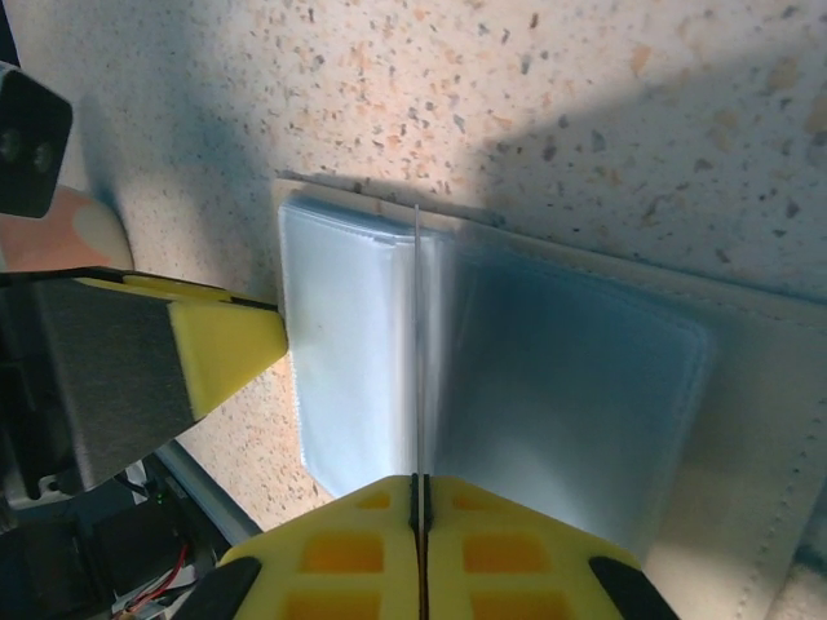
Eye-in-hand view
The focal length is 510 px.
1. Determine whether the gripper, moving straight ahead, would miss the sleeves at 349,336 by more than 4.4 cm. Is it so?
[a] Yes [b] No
[b] No
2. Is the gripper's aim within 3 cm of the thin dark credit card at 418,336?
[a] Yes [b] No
[a] Yes
